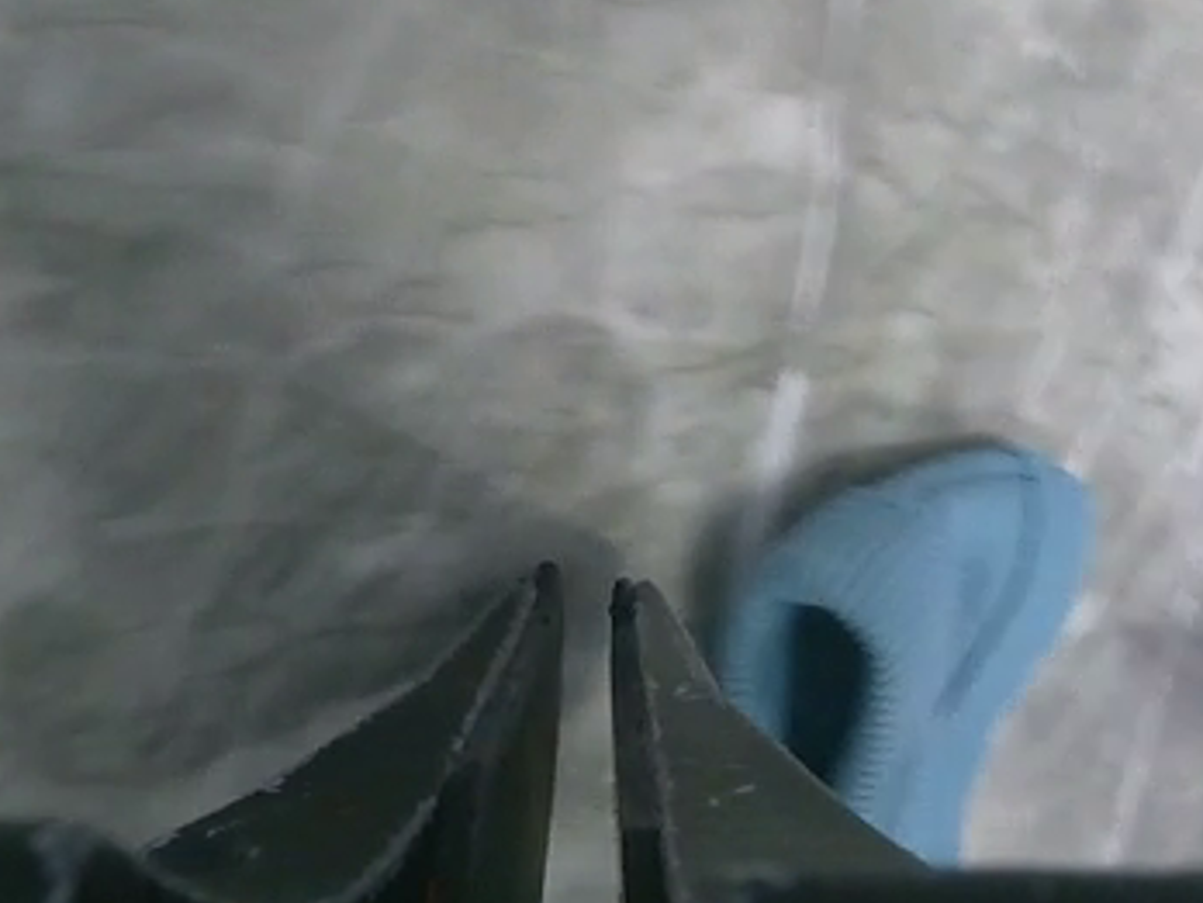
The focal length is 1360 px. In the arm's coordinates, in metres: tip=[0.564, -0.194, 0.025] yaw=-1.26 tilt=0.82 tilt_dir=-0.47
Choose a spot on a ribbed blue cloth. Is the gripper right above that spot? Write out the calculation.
Ribbed blue cloth: pixel (897, 624)
Spot straight below the gripper: (556, 590)
Gap right in the picture: about 0.041 m
Gap up in the picture: about -0.010 m
Picture right, in the arm's axes = (cos(yaw), sin(yaw)) = (cos(-1.26), sin(-1.26)) = (0.306, -0.952)
Picture up, in the arm's axes = (-sin(yaw), cos(yaw)) = (0.952, 0.306)
Move = gap right * picture right + gap up * picture up = 0.041 * (0.306, -0.952) + (-0.010) * (0.952, 0.306) = (0.003, -0.042) m
Goal = tip + move = (0.564, -0.194) + (0.003, -0.042) = (0.567, -0.236) m
Length of the move = sqrt(0.003^2 + (-0.042)^2) = 0.042 m
Lined up (within 0.02 m)? 0.042 >= 0.02, so no
